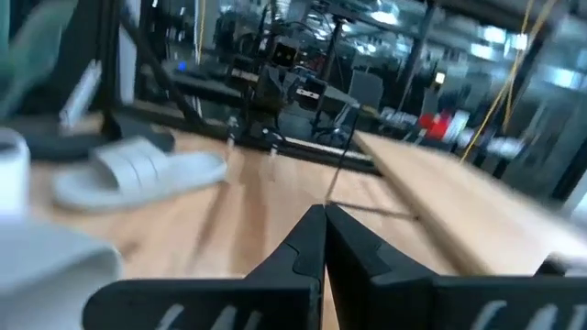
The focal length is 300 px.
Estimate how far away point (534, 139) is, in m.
3.499
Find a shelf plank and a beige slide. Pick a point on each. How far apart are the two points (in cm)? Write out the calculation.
Shelf plank: at (459, 187), depth ≈ 36.4 cm
Beige slide: at (142, 174), depth ≈ 39.5 cm
Difference across the image ≈ 40.6 cm
Depth difference = 39.5 − 36.4 = 3.1 cm
Distance = √(difference across the image² + depth difference²) = √(40.6² + 3.1²) = 40.7 cm
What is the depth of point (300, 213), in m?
0.507
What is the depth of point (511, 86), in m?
3.357
